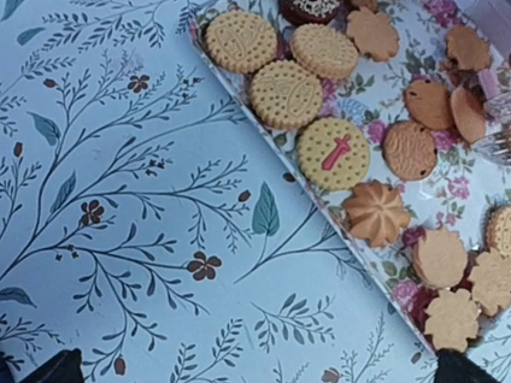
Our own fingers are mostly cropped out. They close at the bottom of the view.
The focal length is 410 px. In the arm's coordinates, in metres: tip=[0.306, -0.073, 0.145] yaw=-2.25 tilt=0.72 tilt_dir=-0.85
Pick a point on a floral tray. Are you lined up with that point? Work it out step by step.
Floral tray: pixel (467, 186)
Where the gripper would land if lowered straight down: (225, 322)
Error right in the image ≈ 0.172 m
Error up in the image ≈ 0.086 m
Image right, in the arm's axes = (cos(yaw), sin(yaw)) = (cos(-2.25), sin(-2.25)) = (-0.628, -0.778)
Image up, in the arm's axes = (-sin(yaw), cos(yaw)) = (0.778, -0.628)
Move = error right × image right + error up × image up = 0.172 × (-0.628, -0.778) + 0.086 × (0.778, -0.628) = (-0.041, -0.188) m
New position = tip + move = (0.306, -0.073) + (-0.041, -0.188) = (0.265, -0.261) m
Distance to move = √((-0.041)² + (-0.188)²) = 0.192 m
Lined up (within 0.02 m)? 0.192 ≥ 0.02, so no
